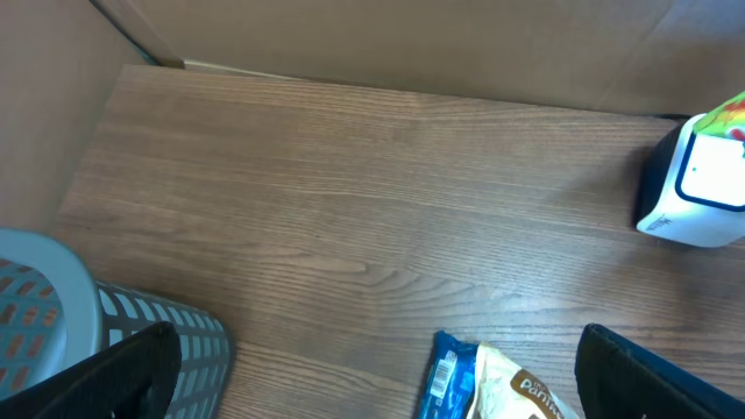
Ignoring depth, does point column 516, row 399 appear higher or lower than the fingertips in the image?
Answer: lower
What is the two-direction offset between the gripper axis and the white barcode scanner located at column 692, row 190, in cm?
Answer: 33.1cm to the right, 7.9cm down
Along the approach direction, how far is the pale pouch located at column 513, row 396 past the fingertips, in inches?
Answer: 7.6in
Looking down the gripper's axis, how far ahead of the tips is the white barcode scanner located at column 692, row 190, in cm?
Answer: 28.9cm
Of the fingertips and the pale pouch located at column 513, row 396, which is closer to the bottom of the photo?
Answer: the pale pouch located at column 513, row 396
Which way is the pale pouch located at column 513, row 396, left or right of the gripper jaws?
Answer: right
